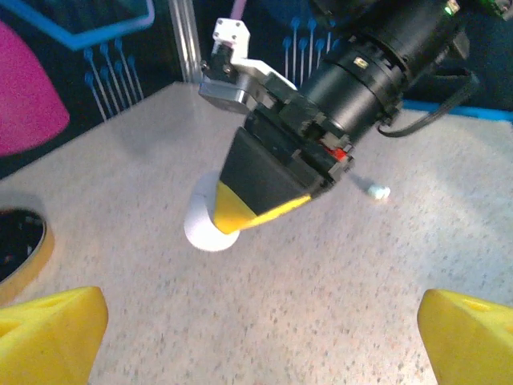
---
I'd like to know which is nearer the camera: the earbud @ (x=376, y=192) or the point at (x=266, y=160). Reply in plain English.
Out of the earbud @ (x=376, y=192) and the point at (x=266, y=160), closest to the camera is the point at (x=266, y=160).

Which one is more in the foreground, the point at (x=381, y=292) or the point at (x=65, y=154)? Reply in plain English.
Between the point at (x=381, y=292) and the point at (x=65, y=154), the one more in the foreground is the point at (x=381, y=292).

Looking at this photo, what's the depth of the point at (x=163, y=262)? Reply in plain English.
From where the picture was taken, the point at (x=163, y=262) is about 331 mm away.

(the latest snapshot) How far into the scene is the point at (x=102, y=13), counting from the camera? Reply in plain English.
The scene depth at the point at (x=102, y=13) is 568 mm.

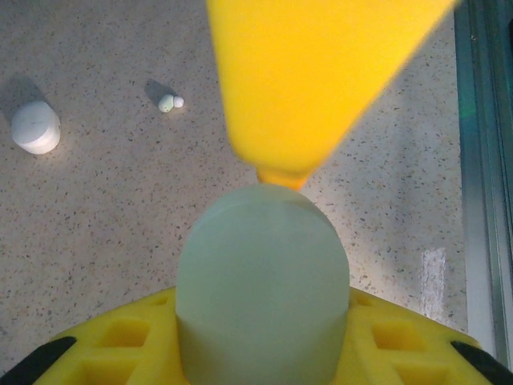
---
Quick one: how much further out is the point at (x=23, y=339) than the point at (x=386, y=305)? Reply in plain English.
The camera's distance to the point at (x=23, y=339) is greater than its distance to the point at (x=386, y=305) by 170 mm.

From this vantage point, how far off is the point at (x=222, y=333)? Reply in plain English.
From the lens, the point at (x=222, y=333) is about 65 mm away.

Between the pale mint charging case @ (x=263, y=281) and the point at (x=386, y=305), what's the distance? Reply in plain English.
Between the pale mint charging case @ (x=263, y=281) and the point at (x=386, y=305), the distance is 31 mm.

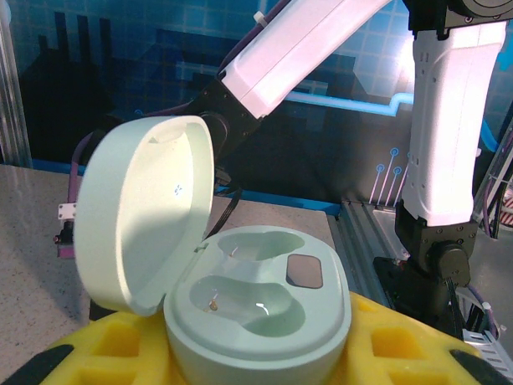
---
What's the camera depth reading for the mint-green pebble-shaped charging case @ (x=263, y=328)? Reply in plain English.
The camera is separated from the mint-green pebble-shaped charging case @ (x=263, y=328) by 72 mm.

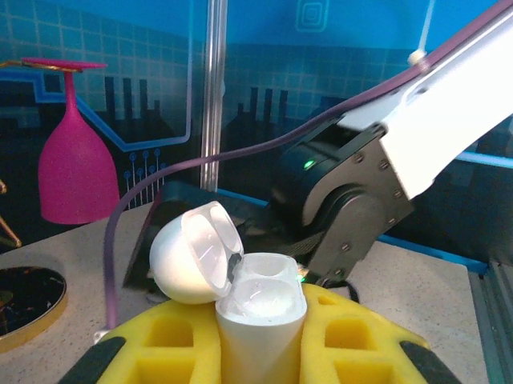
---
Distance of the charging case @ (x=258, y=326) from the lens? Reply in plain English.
The charging case @ (x=258, y=326) is at a depth of 62 mm.

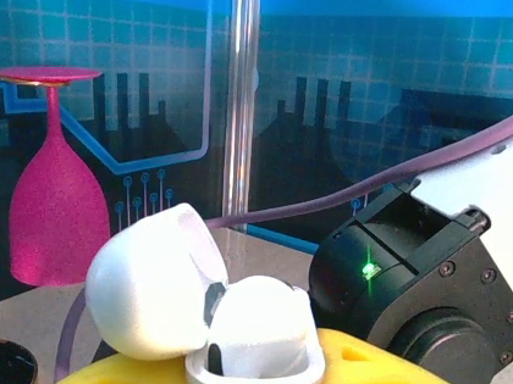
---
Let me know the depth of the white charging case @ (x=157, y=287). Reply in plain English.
The z-distance from the camera to the white charging case @ (x=157, y=287) is 64 mm.

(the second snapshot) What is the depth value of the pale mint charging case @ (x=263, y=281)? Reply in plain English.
The pale mint charging case @ (x=263, y=281) appears at a camera distance of 64 mm.

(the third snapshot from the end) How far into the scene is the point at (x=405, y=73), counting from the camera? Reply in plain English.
The distance between the lens and the point at (x=405, y=73) is 609 mm.

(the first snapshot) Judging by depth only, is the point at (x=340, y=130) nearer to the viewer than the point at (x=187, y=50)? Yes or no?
yes

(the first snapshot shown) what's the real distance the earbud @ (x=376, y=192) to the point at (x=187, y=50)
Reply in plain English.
The distance of the earbud @ (x=376, y=192) from the point at (x=187, y=50) is about 600 mm.

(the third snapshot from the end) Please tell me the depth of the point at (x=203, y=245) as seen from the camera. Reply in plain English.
Measured from the camera, the point at (x=203, y=245) is 95 mm away.

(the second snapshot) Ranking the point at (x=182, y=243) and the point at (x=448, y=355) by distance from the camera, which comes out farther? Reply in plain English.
Of the two, the point at (x=182, y=243) and the point at (x=448, y=355), the farther is the point at (x=182, y=243).

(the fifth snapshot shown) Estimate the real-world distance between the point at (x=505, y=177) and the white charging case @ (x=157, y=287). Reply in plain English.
Measured in 3D, the distance from the point at (x=505, y=177) to the white charging case @ (x=157, y=287) is 159 mm.

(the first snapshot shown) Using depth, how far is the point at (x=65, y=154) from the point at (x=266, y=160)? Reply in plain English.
The actual distance between the point at (x=65, y=154) and the point at (x=266, y=160) is close to 475 mm.

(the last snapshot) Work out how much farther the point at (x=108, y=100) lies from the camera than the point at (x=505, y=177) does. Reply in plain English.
The depth gap between the point at (x=505, y=177) and the farther point at (x=108, y=100) is 526 mm.

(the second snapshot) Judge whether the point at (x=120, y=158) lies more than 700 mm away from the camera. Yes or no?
no

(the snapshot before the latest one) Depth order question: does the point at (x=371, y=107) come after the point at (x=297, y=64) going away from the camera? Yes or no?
no

